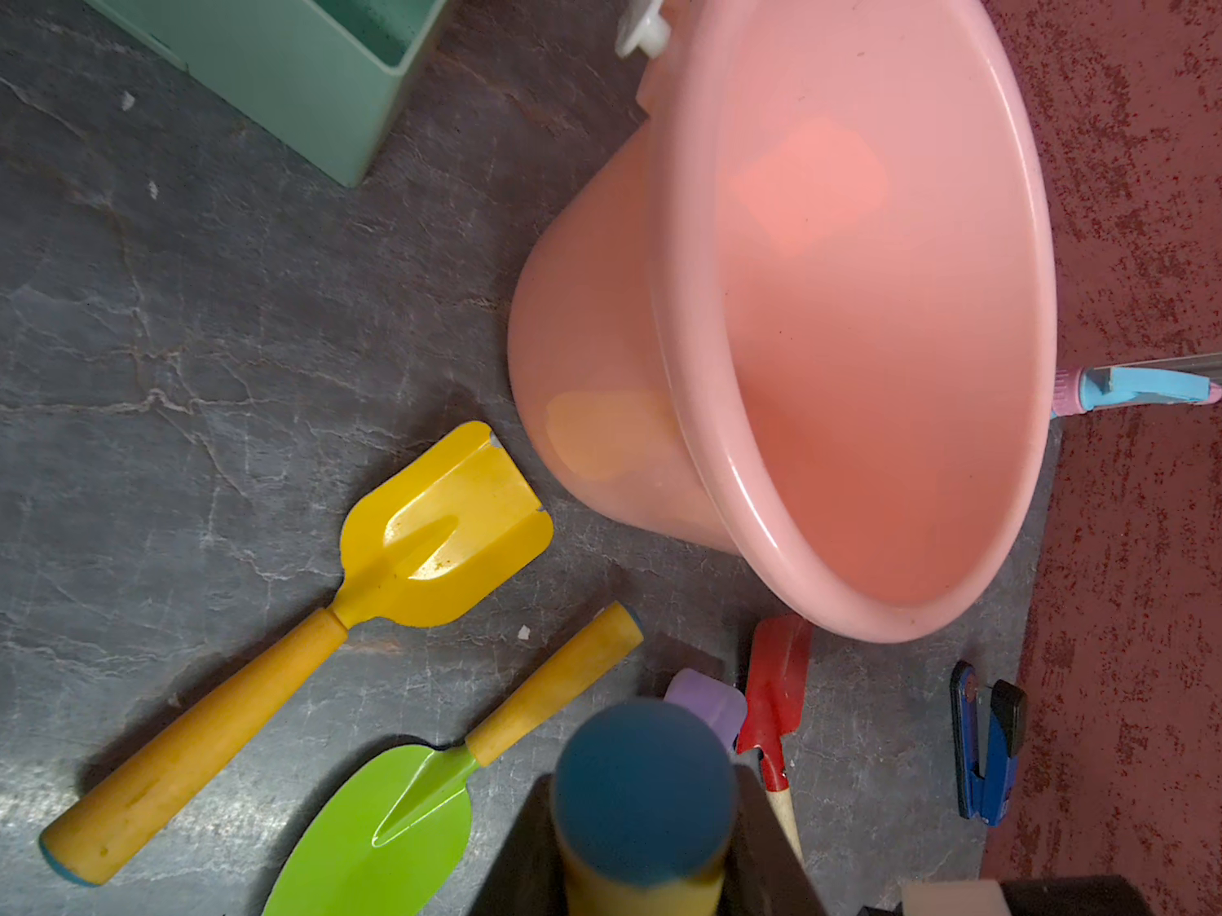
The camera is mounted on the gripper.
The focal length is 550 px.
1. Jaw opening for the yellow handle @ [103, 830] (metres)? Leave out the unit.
0.023
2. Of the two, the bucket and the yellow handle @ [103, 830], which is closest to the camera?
yellow handle
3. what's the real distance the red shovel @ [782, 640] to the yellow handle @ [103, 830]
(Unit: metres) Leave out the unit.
0.355
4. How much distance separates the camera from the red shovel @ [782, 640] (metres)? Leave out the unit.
0.401
